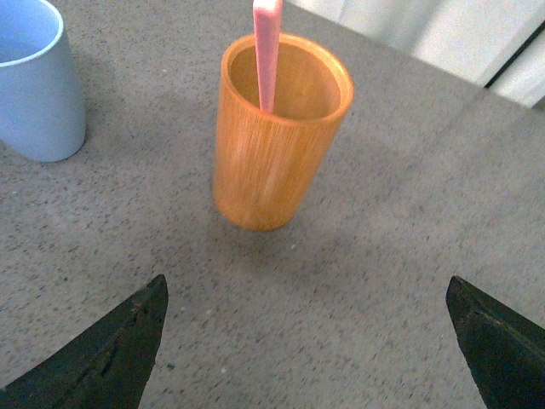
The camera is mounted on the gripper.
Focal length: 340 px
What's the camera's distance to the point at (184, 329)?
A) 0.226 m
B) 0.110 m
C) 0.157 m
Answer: A
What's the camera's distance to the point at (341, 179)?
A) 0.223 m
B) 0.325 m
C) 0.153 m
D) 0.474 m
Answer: B
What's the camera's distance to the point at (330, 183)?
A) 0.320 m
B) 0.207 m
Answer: A
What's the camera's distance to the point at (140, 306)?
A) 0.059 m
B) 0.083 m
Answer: B
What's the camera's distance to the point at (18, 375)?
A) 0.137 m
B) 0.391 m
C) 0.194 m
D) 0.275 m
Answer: C
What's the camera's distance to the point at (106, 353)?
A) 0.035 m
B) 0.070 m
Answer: B
